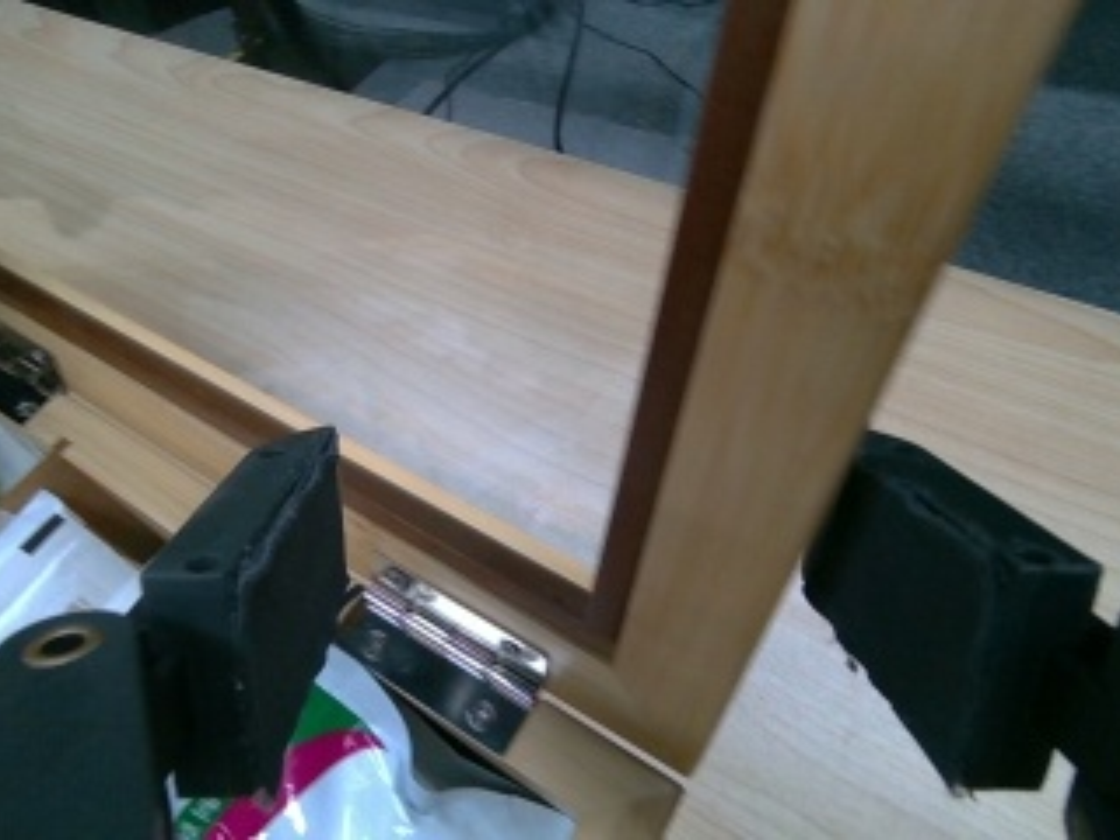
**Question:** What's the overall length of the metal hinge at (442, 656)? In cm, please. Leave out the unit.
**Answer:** 3.5

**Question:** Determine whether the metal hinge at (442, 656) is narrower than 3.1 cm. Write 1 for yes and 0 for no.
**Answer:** 1

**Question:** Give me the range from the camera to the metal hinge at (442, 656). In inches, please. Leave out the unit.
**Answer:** 5.3

